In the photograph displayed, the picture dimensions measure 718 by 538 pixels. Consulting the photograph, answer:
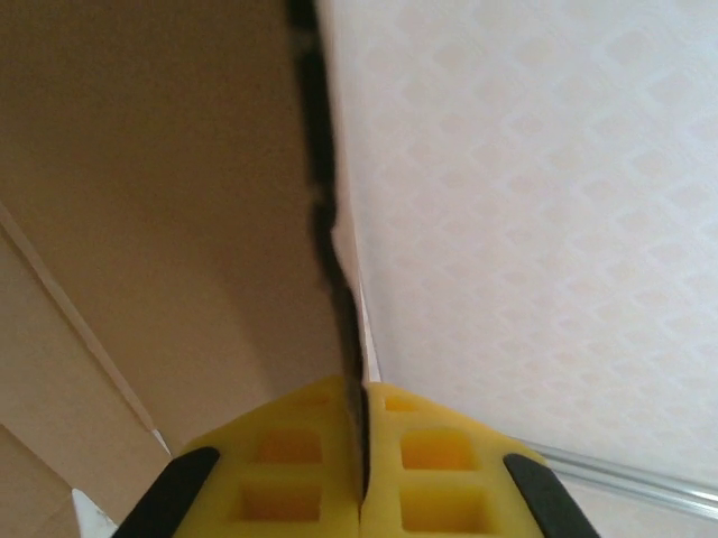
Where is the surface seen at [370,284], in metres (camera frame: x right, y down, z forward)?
(0.019, 0.025, 0.639)

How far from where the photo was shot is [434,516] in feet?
0.199

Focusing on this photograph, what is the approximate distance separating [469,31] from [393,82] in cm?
8.6

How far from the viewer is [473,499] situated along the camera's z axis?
5.8 centimetres

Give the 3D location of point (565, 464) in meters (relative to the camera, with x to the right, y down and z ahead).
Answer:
(0.338, 0.321, 0.706)

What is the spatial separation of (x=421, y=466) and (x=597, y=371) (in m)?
0.594

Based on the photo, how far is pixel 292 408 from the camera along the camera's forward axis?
7.7 cm

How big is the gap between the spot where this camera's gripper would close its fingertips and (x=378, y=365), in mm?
681

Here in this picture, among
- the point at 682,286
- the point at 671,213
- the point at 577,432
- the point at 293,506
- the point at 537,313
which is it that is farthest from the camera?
the point at 577,432

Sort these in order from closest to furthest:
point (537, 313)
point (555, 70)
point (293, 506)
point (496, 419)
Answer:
point (293, 506), point (555, 70), point (537, 313), point (496, 419)

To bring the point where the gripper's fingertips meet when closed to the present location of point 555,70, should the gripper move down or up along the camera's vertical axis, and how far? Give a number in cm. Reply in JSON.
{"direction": "up", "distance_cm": 19.7}

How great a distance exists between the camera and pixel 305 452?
0.072 meters

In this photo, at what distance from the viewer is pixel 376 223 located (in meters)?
0.560

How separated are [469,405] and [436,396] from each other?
0.184 ft

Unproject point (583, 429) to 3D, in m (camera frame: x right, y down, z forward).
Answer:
(0.344, 0.247, 0.661)

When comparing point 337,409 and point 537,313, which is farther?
point 537,313

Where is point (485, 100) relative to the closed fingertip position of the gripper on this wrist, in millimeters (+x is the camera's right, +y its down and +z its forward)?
(119, -186, 314)

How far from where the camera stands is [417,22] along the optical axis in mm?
389

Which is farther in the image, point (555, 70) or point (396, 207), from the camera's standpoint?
point (396, 207)

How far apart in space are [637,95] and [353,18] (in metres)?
0.257

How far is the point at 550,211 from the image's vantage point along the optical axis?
17.83 inches

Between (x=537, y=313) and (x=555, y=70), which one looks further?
(x=537, y=313)

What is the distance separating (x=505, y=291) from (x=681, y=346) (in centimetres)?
20.1

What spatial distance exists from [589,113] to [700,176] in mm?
110

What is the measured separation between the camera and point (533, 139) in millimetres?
413

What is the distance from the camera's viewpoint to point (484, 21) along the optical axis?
368mm

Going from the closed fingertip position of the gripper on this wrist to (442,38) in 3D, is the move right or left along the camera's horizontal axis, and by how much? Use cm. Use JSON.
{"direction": "right", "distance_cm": 7.5}
